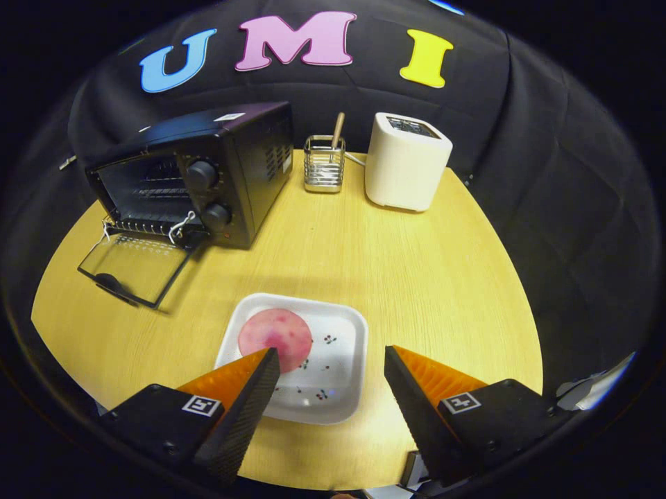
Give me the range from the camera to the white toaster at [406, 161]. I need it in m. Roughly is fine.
Maybe 0.33 m.
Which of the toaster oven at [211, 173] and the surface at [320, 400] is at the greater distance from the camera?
It's the toaster oven at [211, 173].
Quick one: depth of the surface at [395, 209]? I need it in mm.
It's 418 mm away.
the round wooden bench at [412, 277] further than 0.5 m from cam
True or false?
false
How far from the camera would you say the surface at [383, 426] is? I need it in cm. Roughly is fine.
16 cm or so.
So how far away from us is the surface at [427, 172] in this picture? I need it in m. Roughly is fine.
It's 0.34 m away.
